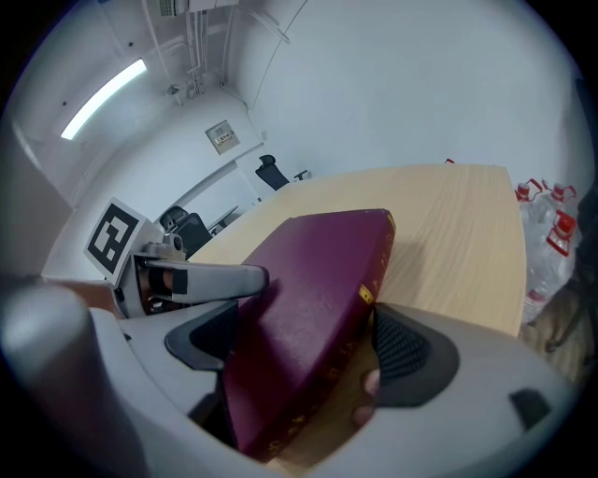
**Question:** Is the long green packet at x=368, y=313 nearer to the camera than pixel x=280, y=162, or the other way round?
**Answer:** not in this picture

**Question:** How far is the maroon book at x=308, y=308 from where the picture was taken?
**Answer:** 80 mm

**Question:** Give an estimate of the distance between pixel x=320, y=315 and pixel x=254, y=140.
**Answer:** 3059 mm

